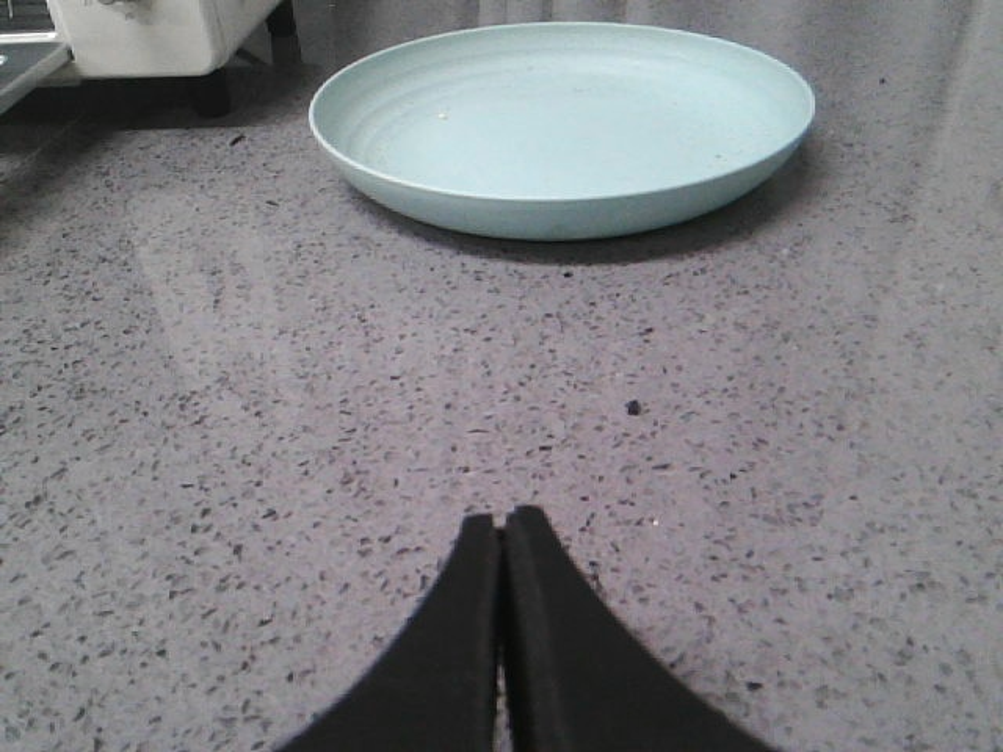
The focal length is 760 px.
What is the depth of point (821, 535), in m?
0.168
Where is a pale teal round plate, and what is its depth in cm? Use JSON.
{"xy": [564, 127], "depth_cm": 35.2}
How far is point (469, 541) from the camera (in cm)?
10.2
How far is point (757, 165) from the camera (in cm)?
25.9
